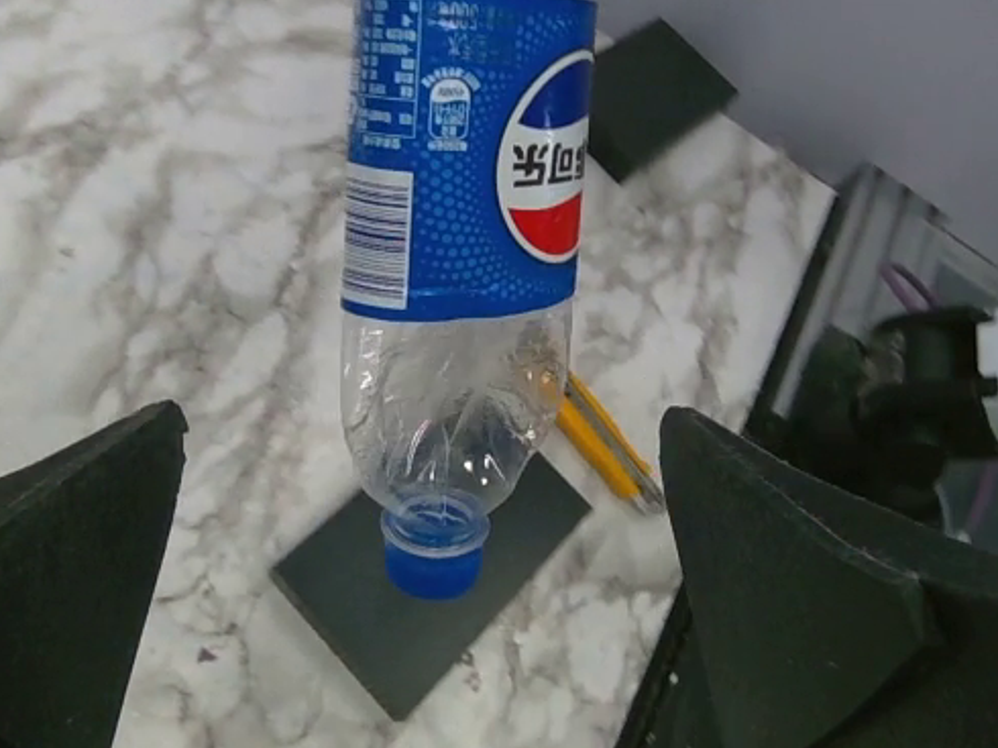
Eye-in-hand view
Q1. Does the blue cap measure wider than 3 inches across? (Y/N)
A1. N.

